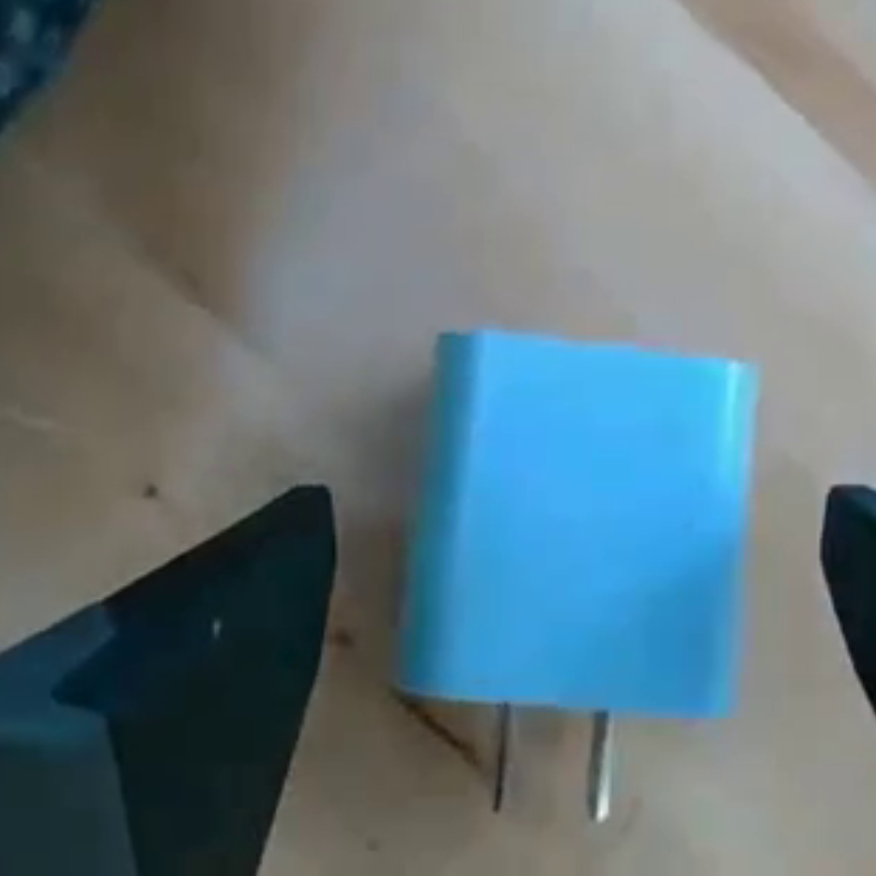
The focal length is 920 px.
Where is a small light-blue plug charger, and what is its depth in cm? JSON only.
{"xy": [584, 553], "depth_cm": 10.3}
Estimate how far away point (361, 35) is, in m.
0.140
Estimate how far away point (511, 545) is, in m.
0.102
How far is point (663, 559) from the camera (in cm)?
10.3
